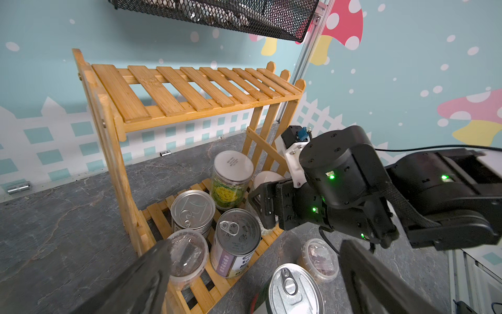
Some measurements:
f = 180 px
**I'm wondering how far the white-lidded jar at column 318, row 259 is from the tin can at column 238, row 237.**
about 17.0 centimetres

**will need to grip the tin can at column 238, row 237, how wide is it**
about 6.5 centimetres

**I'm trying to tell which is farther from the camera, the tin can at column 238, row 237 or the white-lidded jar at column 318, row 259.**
the white-lidded jar

